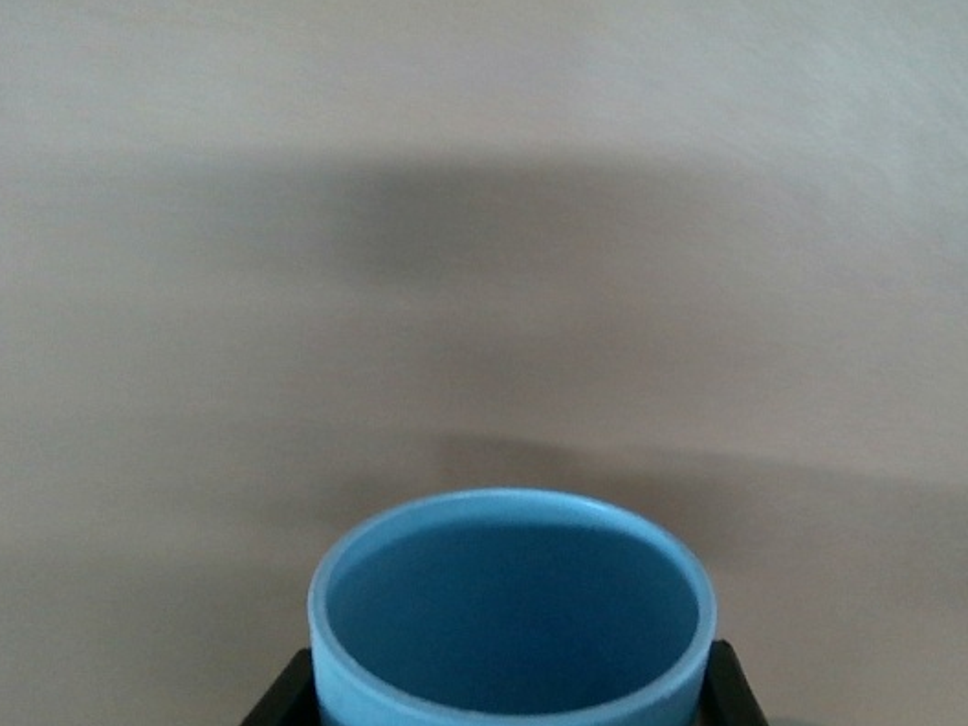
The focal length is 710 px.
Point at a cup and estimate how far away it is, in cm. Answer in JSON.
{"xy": [514, 637], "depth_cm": 17.1}
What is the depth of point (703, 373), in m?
0.204
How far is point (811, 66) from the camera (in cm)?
17.5
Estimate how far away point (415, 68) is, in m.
0.187
